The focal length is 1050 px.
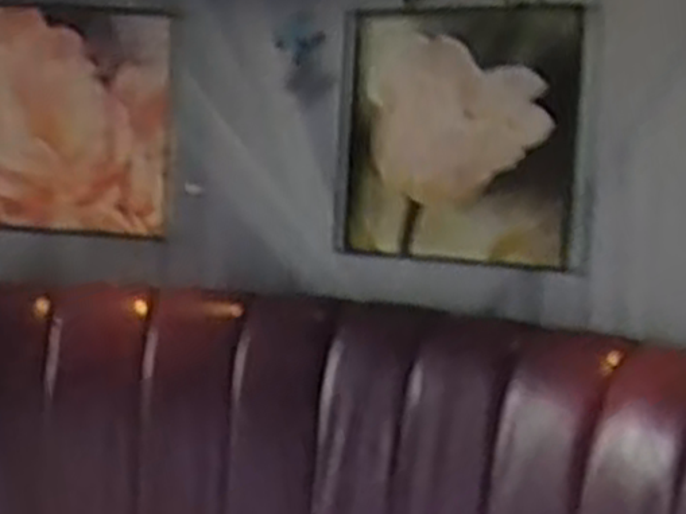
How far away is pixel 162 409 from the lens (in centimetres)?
203.5

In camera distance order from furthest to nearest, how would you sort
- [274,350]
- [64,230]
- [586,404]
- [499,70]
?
[64,230], [274,350], [499,70], [586,404]

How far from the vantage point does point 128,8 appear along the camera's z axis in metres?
2.070

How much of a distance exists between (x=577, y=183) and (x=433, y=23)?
0.388 m

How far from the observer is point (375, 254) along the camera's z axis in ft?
6.513

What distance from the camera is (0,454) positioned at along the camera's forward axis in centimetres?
205.9

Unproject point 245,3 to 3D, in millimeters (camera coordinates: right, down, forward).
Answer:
(-184, -483, 2003)

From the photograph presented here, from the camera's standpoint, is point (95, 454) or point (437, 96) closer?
point (437, 96)

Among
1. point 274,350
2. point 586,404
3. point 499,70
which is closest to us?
point 586,404

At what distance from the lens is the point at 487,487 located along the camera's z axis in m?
1.740

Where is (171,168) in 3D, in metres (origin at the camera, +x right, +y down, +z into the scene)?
(-0.347, -0.179, 2.139)

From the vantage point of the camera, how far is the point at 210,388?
2.010 meters

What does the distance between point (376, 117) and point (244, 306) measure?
1.469 feet

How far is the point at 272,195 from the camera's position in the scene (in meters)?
2.067

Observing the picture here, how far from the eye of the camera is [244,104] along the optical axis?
205.4 centimetres

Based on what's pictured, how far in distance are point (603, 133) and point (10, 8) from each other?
1.187m

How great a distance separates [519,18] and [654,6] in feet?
0.824

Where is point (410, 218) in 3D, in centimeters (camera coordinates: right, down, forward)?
(12.5, -7.1, 193.3)

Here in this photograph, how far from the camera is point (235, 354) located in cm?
199.7

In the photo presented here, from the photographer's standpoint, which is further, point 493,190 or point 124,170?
point 124,170

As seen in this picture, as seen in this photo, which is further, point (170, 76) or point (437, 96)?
point (170, 76)

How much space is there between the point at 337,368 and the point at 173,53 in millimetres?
708

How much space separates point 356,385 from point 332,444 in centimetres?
12.4
